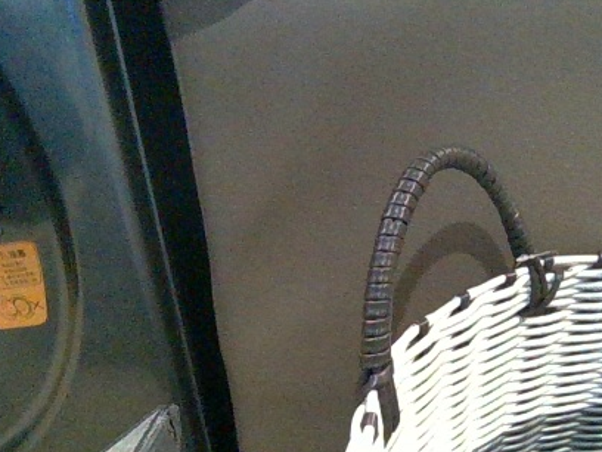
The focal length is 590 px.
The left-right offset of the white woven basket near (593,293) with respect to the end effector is five inches right.
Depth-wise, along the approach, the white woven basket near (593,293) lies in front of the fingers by nine inches.
